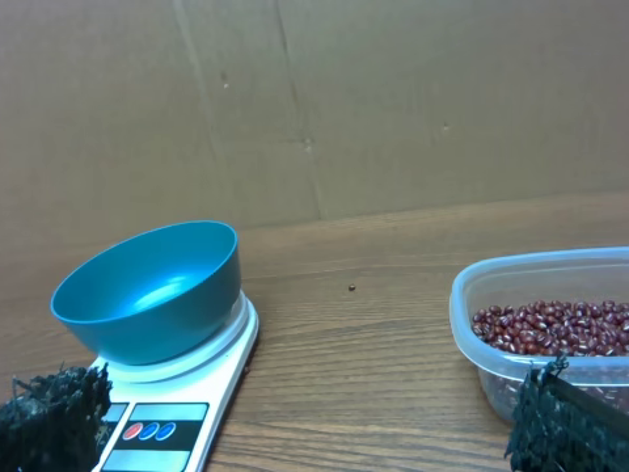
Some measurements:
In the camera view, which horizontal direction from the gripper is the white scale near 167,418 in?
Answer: Left.
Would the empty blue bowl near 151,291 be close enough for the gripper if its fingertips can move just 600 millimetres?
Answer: Yes.
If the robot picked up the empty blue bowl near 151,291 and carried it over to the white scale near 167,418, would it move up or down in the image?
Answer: Down.
